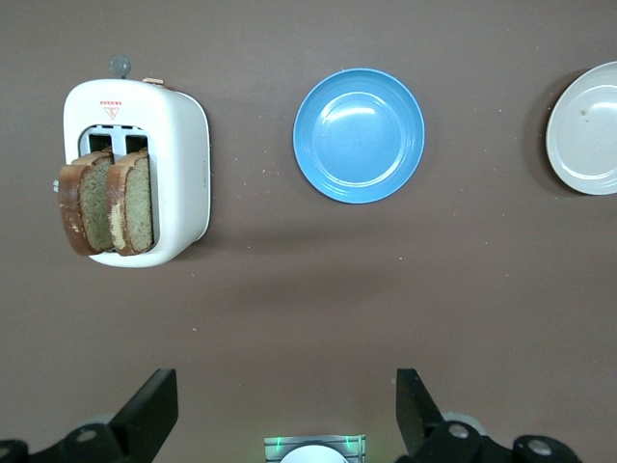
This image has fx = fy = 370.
1. Order the white rounded two-slot toaster and the blue plate by distance to the camera: which is closest? Return JSON.
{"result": "white rounded two-slot toaster"}
2. Please work out how wide the blue plate is. Use m. Return JSON.
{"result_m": 0.196}
